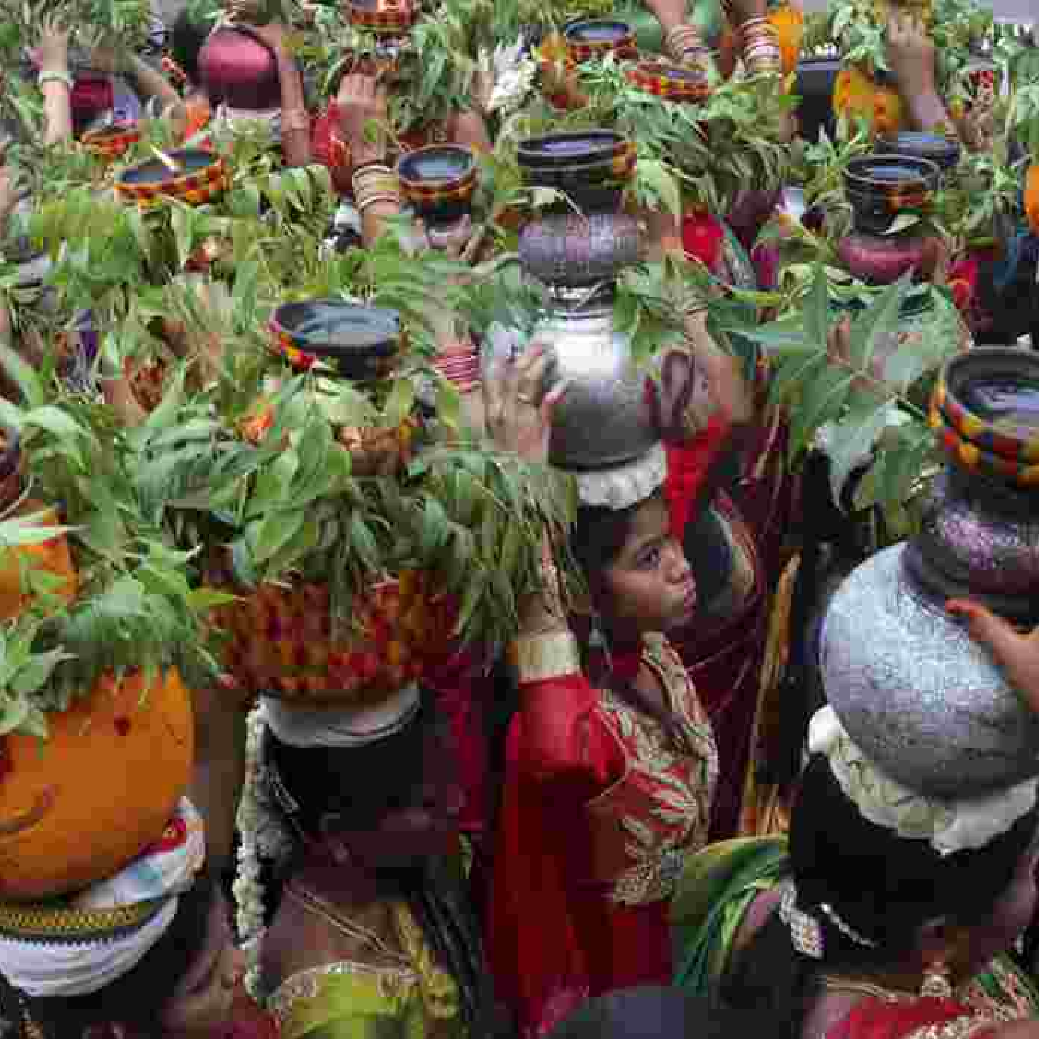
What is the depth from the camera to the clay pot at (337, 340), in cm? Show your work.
Edges: (271, 325), (400, 347)
Physical span parallel to the image plane ≈ 20.2 cm
Span in the image = √((400 − 271)² + (347 − 325)²) = 131 px
Focal length ≈ 1350 px
Distance = focal length × physical span ÷ span in the image = 1350 × 20.2 ÷ 131 = 208.2 cm
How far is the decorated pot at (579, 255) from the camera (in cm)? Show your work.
Edges: (517, 251), (640, 248)
Physical span parallel to the image plane ≈ 25.4 cm
Span in the image = √((640 − 517)² + (251 − 248)²) = 123 px
Distance = focal length × physical span ÷ span in the image = 1350 × 25.4 ÷ 123 = 278.8 cm
